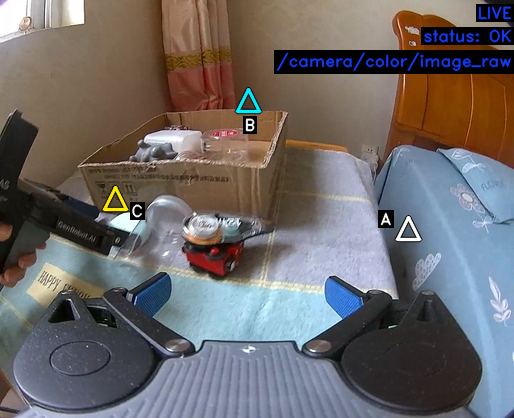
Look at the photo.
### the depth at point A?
615mm

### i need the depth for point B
1026mm

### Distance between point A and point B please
870mm

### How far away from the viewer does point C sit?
277mm

